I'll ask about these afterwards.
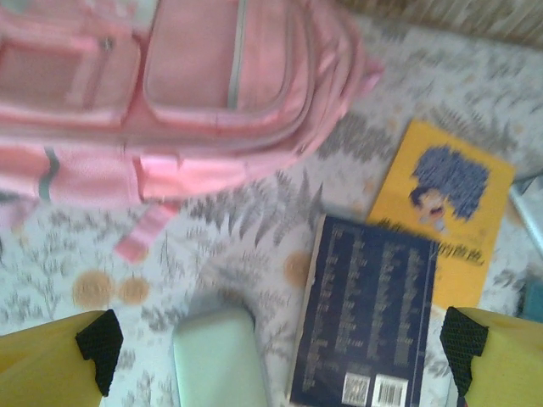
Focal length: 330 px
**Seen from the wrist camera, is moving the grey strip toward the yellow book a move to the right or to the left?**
right

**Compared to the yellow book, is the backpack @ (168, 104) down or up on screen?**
up

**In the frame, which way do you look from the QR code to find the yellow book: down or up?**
up

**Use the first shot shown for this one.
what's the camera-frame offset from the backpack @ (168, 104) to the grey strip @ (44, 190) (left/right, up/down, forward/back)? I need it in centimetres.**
left 11.3, then down 8.3, then back 1.0

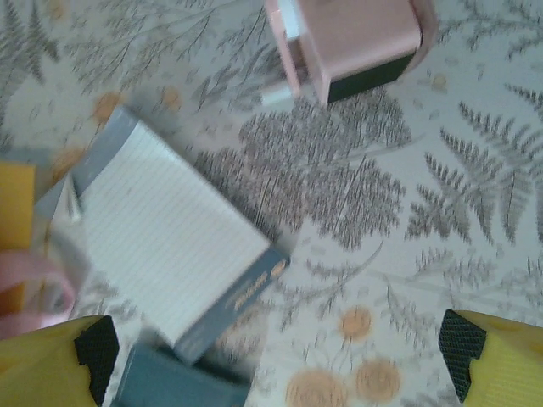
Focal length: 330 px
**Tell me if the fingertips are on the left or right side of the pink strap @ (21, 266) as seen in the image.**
right

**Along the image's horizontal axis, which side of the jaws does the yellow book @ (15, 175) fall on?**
left

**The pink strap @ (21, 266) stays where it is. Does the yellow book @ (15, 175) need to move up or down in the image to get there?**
down

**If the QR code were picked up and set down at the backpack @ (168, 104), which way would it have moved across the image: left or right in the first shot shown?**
left

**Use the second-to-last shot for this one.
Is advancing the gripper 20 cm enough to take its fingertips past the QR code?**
Yes.

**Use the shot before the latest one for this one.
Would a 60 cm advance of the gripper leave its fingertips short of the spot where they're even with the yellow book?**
No.

